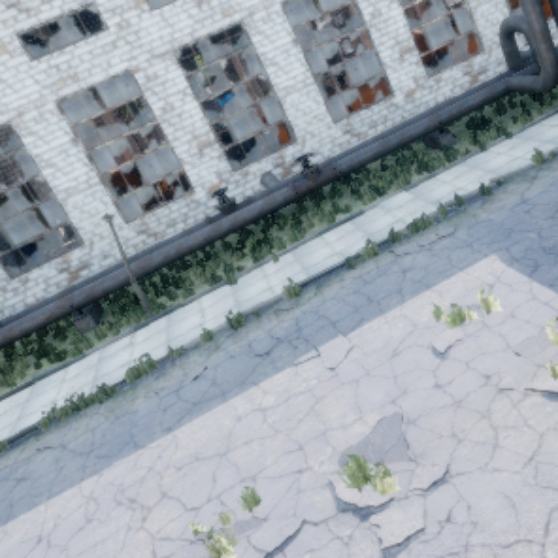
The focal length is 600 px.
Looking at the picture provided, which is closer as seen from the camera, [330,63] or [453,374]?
[453,374]

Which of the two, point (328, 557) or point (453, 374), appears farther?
point (453, 374)

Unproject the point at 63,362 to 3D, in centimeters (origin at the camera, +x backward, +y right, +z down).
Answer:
(-1893, -606, 225)

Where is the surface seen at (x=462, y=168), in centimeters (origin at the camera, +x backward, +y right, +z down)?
(-1782, 574, -345)

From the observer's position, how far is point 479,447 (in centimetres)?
806

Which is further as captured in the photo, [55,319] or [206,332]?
[55,319]

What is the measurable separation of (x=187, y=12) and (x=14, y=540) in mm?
17507

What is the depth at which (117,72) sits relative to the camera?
2221 cm

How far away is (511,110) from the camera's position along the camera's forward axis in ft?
68.8

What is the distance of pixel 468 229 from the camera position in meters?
13.9

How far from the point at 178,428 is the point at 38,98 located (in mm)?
15000

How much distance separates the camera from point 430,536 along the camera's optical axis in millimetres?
7325

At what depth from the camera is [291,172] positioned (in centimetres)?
2431

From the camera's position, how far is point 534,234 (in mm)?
12189

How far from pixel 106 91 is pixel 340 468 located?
34761mm

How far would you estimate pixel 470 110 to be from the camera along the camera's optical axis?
20.1m

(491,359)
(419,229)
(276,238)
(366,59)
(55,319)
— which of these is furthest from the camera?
(366,59)

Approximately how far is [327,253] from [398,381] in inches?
281

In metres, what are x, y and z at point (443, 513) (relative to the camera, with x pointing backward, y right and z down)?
(-7.49, 2.04, 2.78)

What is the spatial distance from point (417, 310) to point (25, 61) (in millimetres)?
17289

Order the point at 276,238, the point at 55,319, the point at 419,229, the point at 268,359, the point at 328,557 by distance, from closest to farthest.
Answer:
the point at 328,557, the point at 268,359, the point at 419,229, the point at 276,238, the point at 55,319

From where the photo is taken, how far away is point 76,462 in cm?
1317

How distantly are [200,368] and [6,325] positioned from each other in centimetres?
990
